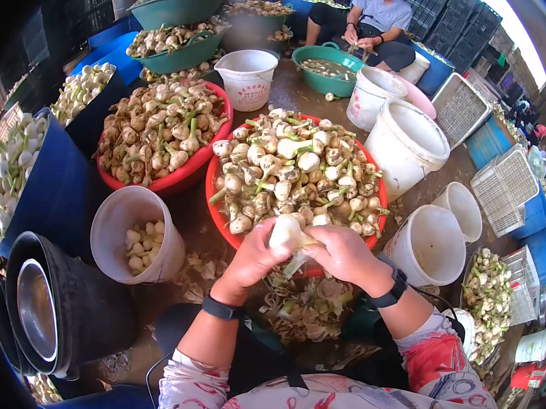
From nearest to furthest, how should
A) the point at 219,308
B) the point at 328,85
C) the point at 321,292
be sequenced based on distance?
the point at 219,308 → the point at 321,292 → the point at 328,85

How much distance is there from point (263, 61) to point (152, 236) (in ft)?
3.08

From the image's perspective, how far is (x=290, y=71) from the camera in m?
1.30

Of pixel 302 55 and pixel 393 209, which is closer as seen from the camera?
pixel 393 209

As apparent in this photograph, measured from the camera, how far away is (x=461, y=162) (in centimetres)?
118.1

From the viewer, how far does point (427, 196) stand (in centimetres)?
93.9

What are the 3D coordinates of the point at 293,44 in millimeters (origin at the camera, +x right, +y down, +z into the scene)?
(163, -1527, 1566)

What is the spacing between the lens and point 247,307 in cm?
60.0

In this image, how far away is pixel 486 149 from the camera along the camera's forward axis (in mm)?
1061

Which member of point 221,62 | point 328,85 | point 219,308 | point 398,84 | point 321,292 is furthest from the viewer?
point 328,85

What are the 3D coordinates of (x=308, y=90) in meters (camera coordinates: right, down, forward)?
(0.216, -0.730, 1.185)

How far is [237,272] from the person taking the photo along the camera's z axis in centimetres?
27.4

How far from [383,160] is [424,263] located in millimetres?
481

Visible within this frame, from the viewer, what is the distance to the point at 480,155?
113.2 cm

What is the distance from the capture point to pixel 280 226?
0.28 meters

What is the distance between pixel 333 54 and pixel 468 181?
142.4cm

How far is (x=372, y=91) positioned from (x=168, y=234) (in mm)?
1039

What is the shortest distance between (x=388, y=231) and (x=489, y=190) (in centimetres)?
108.3

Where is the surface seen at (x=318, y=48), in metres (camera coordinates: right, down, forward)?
(0.311, -1.165, 1.225)

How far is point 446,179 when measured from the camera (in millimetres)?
1048

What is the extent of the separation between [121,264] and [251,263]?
56.5 centimetres

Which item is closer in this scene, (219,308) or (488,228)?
(219,308)
